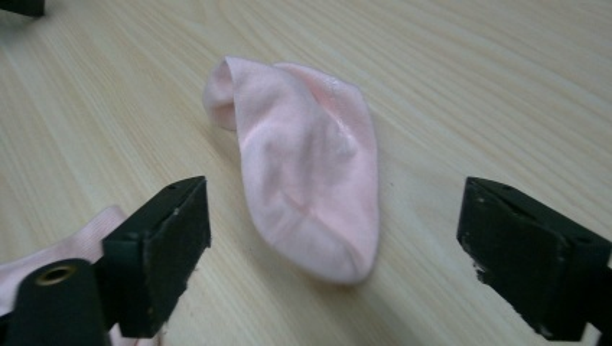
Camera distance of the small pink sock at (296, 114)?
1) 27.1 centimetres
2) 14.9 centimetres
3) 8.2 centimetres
2

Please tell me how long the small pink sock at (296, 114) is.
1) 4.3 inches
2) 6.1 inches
1

